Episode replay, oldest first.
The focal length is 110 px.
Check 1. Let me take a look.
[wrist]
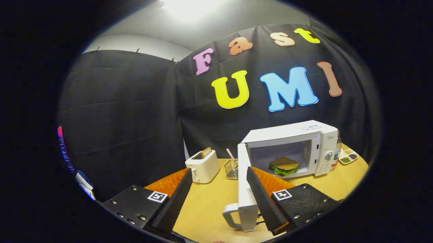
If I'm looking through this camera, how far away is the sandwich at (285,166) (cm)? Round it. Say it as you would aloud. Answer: thirty-nine centimetres
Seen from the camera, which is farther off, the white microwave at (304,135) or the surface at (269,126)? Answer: the surface at (269,126)
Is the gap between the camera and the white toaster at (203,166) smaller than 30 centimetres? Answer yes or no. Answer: no
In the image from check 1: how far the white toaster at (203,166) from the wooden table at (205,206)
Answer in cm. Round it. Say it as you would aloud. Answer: twenty-three centimetres
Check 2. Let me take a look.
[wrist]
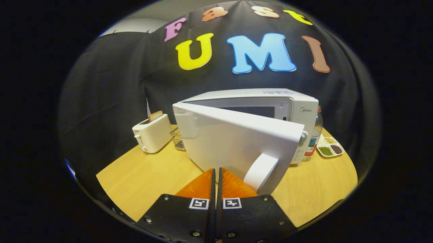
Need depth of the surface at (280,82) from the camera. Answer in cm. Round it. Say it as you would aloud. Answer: forty-seven centimetres
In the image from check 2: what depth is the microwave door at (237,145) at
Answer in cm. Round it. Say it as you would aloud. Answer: fifteen centimetres
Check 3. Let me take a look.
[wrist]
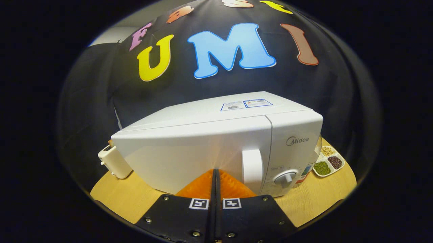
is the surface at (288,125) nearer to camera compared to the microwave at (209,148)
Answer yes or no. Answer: yes
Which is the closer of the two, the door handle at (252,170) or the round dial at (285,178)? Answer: the door handle
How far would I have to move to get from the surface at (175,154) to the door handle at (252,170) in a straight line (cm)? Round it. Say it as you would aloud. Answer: nine centimetres
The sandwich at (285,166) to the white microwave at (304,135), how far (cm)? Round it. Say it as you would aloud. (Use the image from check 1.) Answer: nineteen centimetres
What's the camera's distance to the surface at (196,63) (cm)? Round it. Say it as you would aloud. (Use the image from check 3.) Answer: forty-two centimetres
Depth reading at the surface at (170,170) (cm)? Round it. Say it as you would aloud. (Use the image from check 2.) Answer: thirty-five centimetres
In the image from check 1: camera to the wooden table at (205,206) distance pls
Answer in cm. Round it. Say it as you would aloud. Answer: thirty-three centimetres
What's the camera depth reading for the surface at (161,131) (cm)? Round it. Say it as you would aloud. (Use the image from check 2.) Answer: fifty-three centimetres
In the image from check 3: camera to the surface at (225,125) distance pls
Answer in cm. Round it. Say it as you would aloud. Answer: eleven centimetres
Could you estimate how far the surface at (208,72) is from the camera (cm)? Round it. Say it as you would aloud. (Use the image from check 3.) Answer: forty-three centimetres
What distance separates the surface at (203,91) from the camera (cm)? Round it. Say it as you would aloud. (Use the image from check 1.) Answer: ninety-five centimetres
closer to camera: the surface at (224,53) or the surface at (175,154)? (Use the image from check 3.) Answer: the surface at (175,154)
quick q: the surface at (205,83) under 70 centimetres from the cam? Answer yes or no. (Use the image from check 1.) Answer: no
